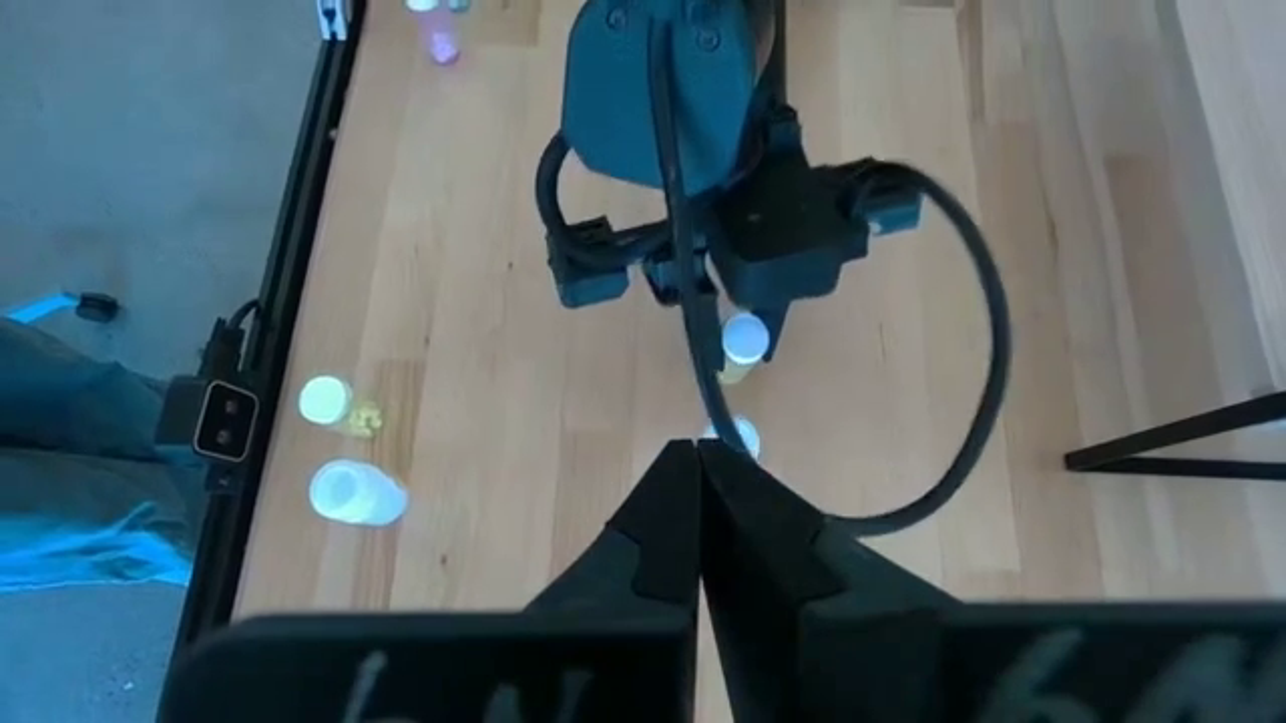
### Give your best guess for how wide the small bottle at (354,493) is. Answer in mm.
34mm

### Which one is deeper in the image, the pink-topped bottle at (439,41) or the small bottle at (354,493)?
the pink-topped bottle

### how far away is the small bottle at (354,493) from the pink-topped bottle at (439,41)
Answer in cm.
34.8cm

